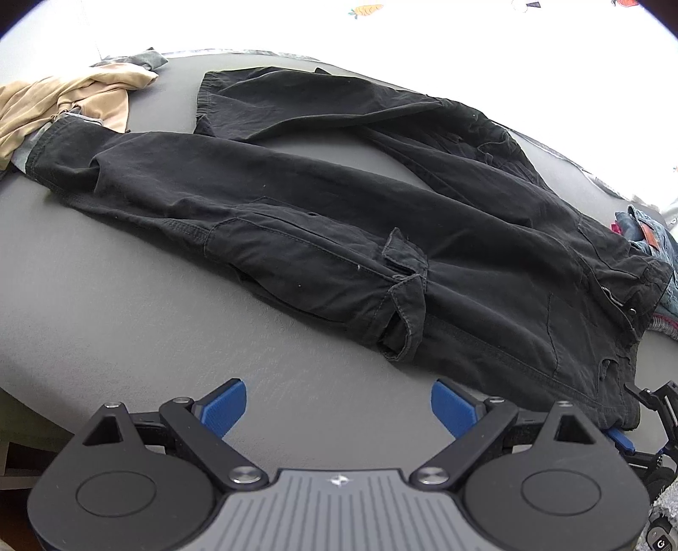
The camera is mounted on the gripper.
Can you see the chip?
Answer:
No
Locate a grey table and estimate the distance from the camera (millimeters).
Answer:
(106, 296), 243 millimeters
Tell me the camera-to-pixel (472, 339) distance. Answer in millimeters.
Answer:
Around 259 millimeters.
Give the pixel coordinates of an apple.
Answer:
The camera can't see the apple from here.
